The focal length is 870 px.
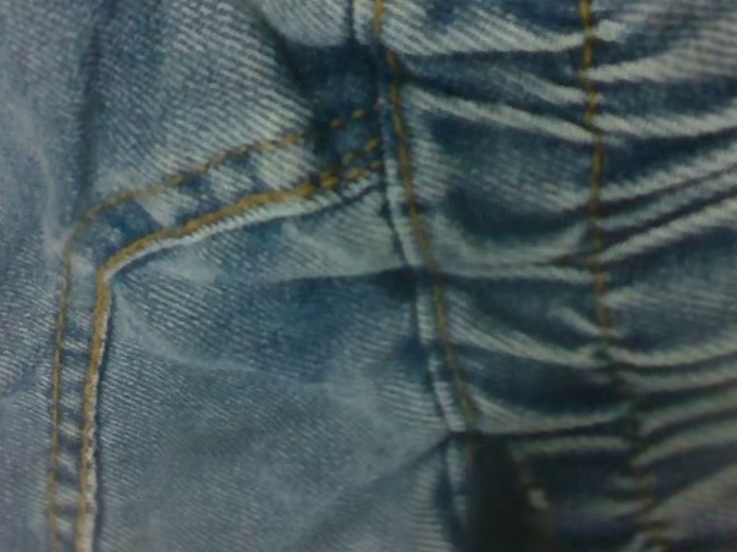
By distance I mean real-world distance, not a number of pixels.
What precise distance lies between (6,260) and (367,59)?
74 millimetres

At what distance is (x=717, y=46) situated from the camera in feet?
0.31

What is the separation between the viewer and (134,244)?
12.7 centimetres

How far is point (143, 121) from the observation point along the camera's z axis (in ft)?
0.39

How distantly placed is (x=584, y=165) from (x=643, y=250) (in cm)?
1.3

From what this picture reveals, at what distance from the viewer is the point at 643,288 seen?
0.11 metres

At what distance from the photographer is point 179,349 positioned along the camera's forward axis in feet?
0.44

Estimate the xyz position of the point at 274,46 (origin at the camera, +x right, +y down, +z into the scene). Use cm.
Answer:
(-1.2, -2.9, 10.9)

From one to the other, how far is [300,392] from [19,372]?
0.05 meters

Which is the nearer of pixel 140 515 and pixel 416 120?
pixel 416 120

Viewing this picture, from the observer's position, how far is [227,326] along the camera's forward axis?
5.04 inches

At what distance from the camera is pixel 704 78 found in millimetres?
96

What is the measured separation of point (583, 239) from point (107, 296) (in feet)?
0.24

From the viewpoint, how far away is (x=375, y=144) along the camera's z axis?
0.361ft

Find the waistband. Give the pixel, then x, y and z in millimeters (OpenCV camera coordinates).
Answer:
[605, 280], at (29, 1, 107)

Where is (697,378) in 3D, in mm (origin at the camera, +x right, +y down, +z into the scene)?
(40, 13, 109)
